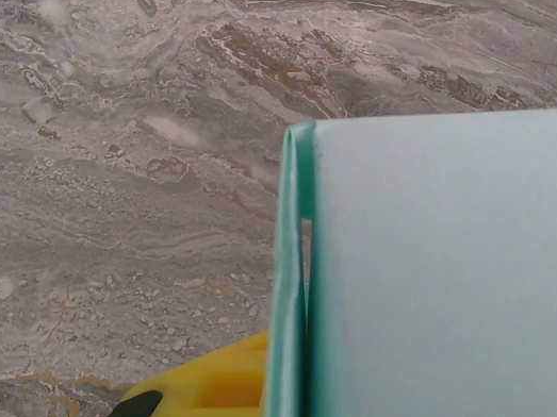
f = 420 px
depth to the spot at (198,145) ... 9.7 in
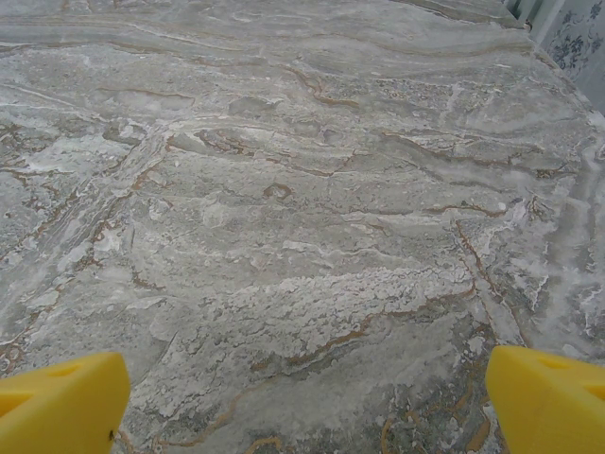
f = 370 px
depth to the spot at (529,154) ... 9.1 in
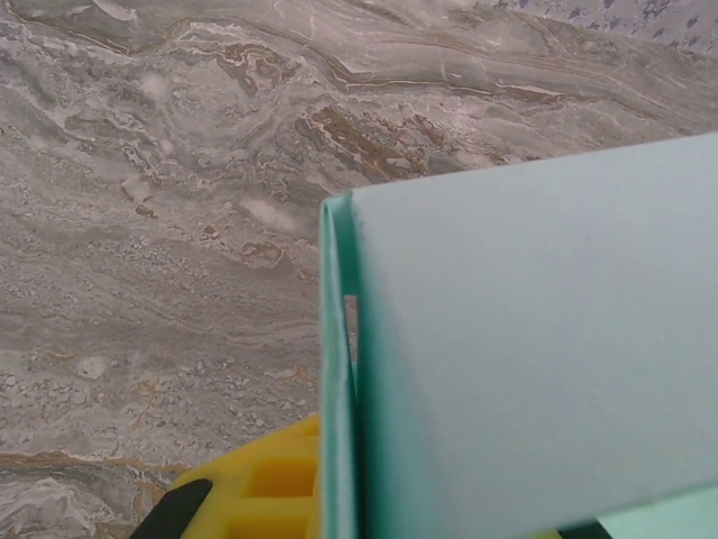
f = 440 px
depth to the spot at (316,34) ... 13.0 in
